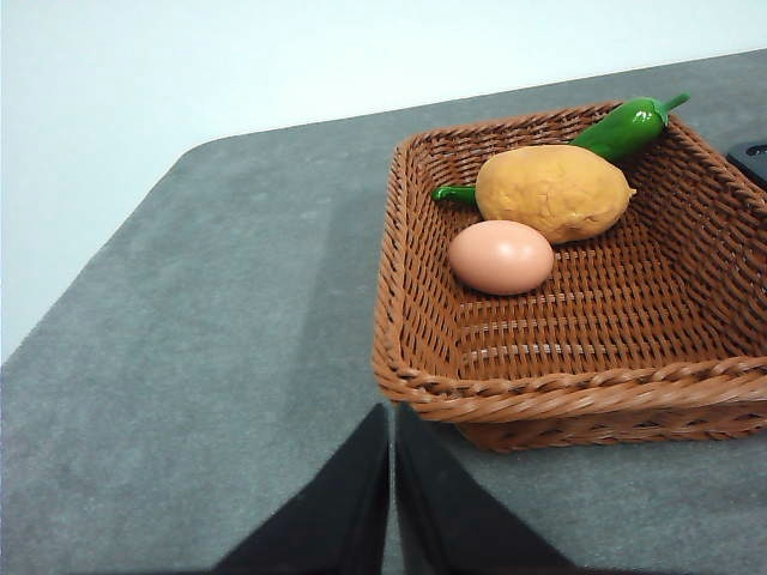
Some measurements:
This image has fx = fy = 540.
In camera coordinates, the egg at (502,256) has a depth of 11.8 in.
To fit around the egg at (502,256), the fingers should spread 2.3 in.
From the lens, the green pepper at (623,126) is about 14.3 in away.
The egg at (502,256) lies at a distance from the green pepper at (623,126) of about 5.6 in.
